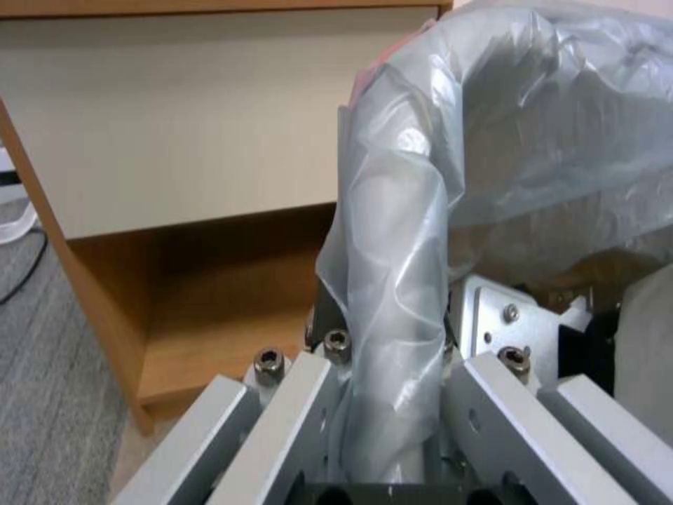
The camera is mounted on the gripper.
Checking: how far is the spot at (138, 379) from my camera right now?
~0.470 m

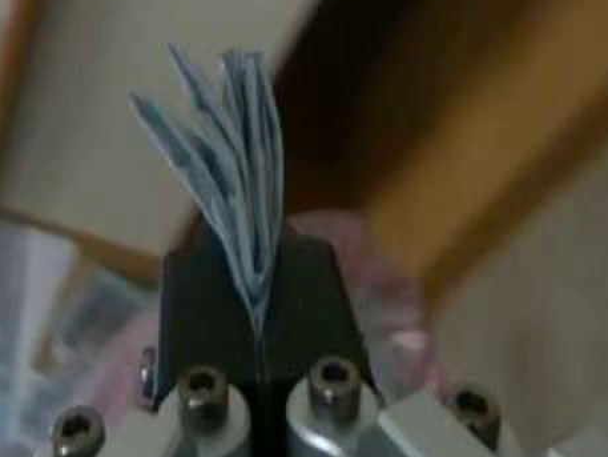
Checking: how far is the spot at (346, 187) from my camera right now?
~0.697 m

